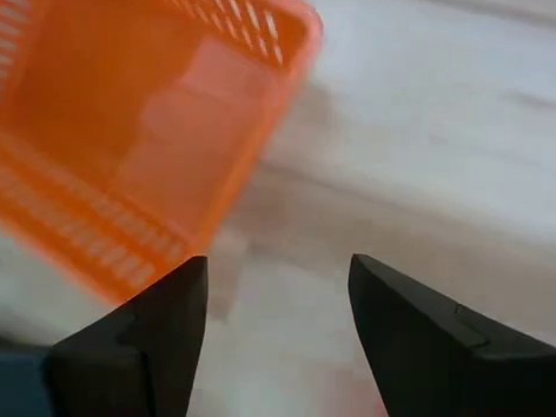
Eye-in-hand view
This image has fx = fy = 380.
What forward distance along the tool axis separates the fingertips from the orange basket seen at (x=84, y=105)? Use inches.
4.1 inches from the fingertips.
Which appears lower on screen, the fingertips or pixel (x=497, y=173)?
The fingertips are lower in the image.
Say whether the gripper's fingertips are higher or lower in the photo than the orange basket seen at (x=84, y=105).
In the photo, the gripper's fingertips appear lower than the orange basket seen at (x=84, y=105).
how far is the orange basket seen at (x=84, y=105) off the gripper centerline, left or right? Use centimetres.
About 9.2 centimetres left.
